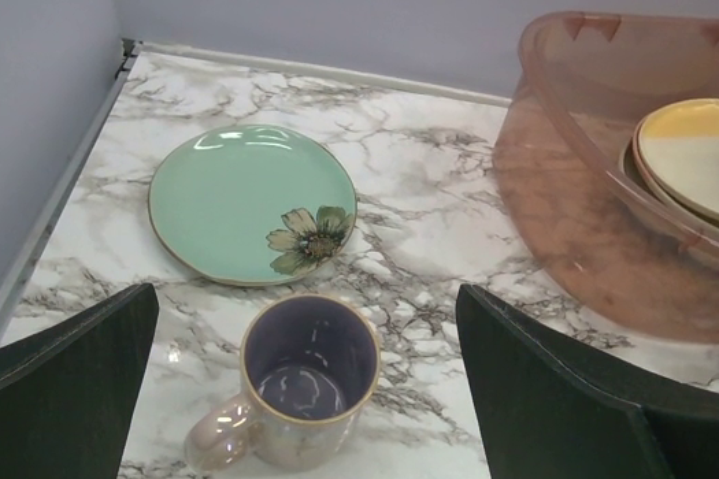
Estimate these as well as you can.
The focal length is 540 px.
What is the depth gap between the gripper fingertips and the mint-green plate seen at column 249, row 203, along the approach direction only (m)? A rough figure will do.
0.28 metres.

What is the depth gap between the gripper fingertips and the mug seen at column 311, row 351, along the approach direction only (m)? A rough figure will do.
0.10 metres.

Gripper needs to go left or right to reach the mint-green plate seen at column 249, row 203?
Left.

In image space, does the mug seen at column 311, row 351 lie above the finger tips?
No.

